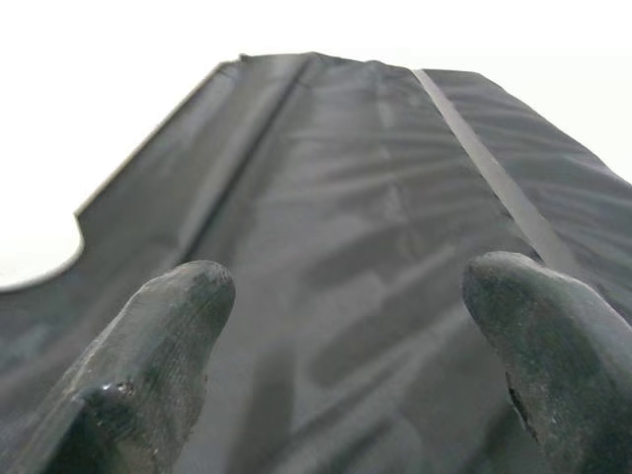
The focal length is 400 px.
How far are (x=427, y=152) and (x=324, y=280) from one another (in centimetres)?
17.0

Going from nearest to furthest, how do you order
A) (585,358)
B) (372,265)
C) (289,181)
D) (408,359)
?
(585,358) → (408,359) → (372,265) → (289,181)

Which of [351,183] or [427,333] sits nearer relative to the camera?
[427,333]

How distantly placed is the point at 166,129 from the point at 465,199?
0.24 m

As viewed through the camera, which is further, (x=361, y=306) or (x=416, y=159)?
(x=416, y=159)

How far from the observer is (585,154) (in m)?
0.31

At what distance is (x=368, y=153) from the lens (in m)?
0.31

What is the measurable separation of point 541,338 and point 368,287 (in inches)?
4.84

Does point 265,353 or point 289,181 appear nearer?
point 265,353

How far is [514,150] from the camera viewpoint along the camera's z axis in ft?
1.05

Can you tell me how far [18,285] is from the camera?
0.593 ft

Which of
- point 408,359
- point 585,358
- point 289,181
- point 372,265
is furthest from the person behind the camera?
point 289,181

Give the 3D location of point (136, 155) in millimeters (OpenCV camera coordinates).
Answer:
(-126, -54, 283)

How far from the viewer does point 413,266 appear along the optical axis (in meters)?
0.21

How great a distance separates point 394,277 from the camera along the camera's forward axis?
199mm

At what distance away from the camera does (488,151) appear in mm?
320

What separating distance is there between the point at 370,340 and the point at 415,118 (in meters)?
0.27

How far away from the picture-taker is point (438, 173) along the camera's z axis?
28.7 cm

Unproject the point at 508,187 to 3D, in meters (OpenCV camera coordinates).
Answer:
(0.131, -0.031, 0.271)

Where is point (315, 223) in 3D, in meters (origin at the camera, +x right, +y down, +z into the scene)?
(0.000, -0.005, 0.235)

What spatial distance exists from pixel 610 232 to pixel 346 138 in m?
0.20

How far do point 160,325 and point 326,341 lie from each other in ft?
0.36

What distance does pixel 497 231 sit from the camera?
0.23 metres
